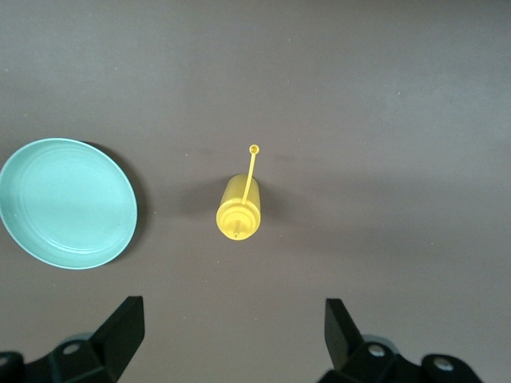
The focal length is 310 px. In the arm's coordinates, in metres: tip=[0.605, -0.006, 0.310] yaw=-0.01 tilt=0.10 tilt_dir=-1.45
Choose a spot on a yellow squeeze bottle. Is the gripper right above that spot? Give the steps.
Yellow squeeze bottle: pixel (238, 215)
Going straight down, the gripper lands at: (243, 217)
Gap right in the picture ~ -0.005 m
Gap up in the picture ~ 0.002 m
Picture right, in the arm's axes = (cos(yaw), sin(yaw)) = (cos(-0.01), sin(-0.01)) = (1.000, -0.010)
Picture up, in the arm's axes = (-sin(yaw), cos(yaw)) = (0.010, 1.000)
Move = gap right * picture right + gap up * picture up = -0.005 * (1.000, -0.010) + 0.002 * (0.010, 1.000) = (-0.005, 0.002) m
Target = tip + move = (0.605, -0.006) + (-0.005, 0.002) = (0.600, -0.004) m
Length of the move = sqrt((-0.005)**2 + 0.002**2) = 0.005 m
Lined up (within 0.02 m)? 0.005 < 0.02, so yes
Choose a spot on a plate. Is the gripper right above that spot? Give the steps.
Plate: pixel (68, 203)
Going straight down, the gripper lands at: (243, 217)
Gap right in the picture ~ -0.268 m
Gap up in the picture ~ -0.019 m, after correcting for the viewing angle (in raw pixels, the point is above the landing spot)
Picture right, in the arm's axes = (cos(yaw), sin(yaw)) = (cos(-0.01), sin(-0.01)) = (1.000, -0.010)
Picture up, in the arm's axes = (-sin(yaw), cos(yaw)) = (0.010, 1.000)
Move = gap right * picture right + gap up * picture up = -0.268 * (1.000, -0.010) + (-0.019) * (0.010, 1.000) = (-0.268, -0.016) m
Target = tip + move = (0.605, -0.006) + (-0.268, -0.016) = (0.337, -0.022) m
Length of the move = sqrt((-0.268)**2 + (-0.016)**2) = 0.268 m
Lined up (within 0.02 m)? 0.268 >= 0.02, so no
